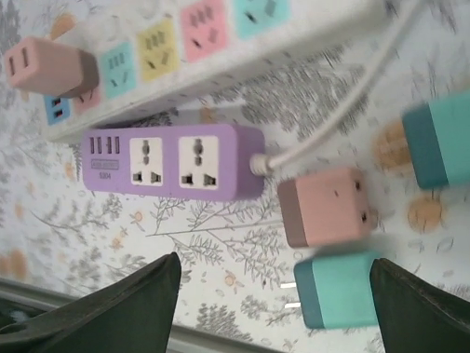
At what distance from the camera does the purple plastic power strip at x=175, y=163 appear?
Depth: 248 millimeters.

At what distance from the camera does the loose teal cube plug at x=338, y=291 appear?
Depth: 202 millimeters.

At what distance from the camera does the seated pink cube plug at x=49, y=67 appear?
Depth: 247 millimeters.

At what distance from the camera does the white plastic power strip at x=212, y=34 appear?
Depth: 221 millimeters.

